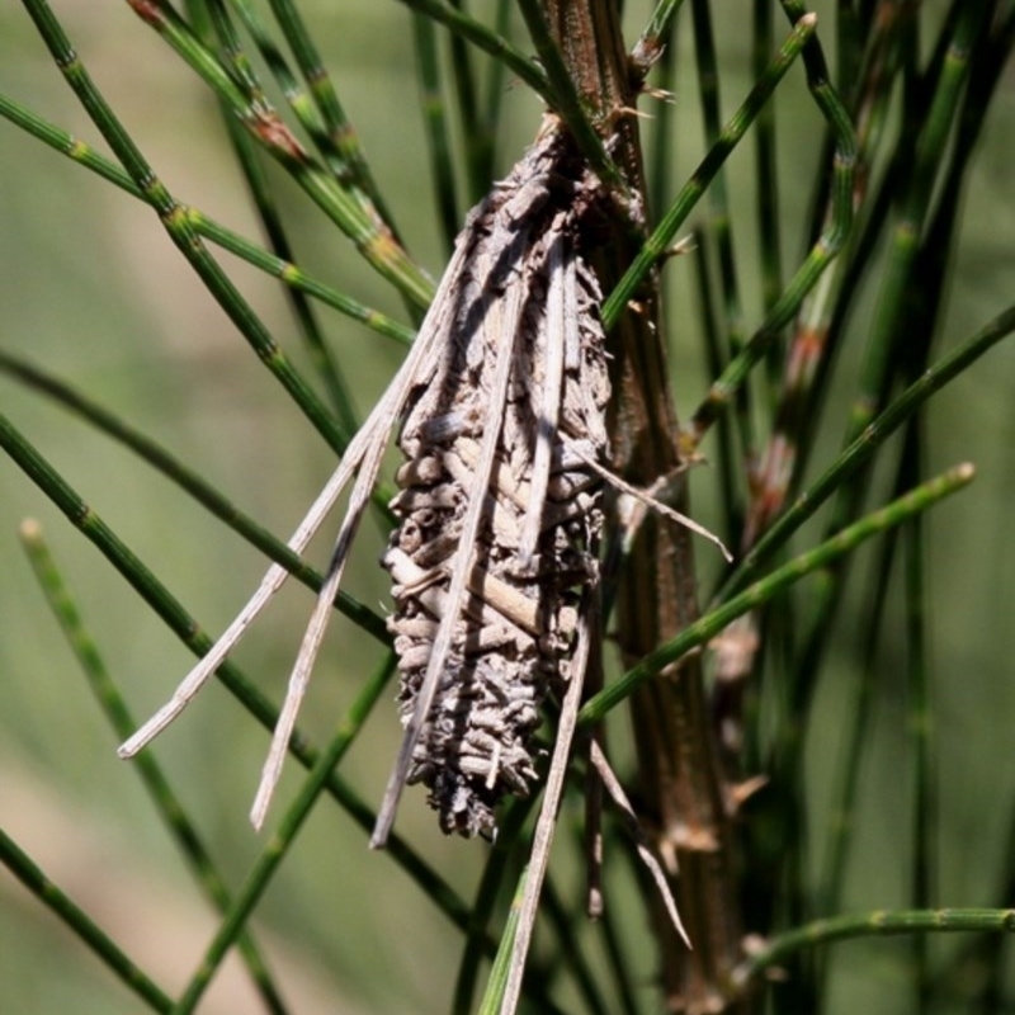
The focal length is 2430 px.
The z-distance from the camera to the thin green stem at (773, 589) is 5.1 inches.
The z-distance from the camera to the pale dried stick at (462, 555) is 4.8 inches.
The z-distance from the camera to the spot at (608, 231) is 5.2 inches.
The z-distance from the camera to the spot at (517, 379) is 5.0 inches.
The z-distance from the camera to the spot at (434, 764) is 5.0 inches.
The z-distance from the camera to the spot at (434, 510) is 5.0 inches.
The distance separating the spot at (434, 764) and the pale dried stick at (462, 555) is roughly 0.5 inches.
The real-world distance between the spot at (434, 510) and the thin green stem at (773, 589) is approximately 0.7 inches.
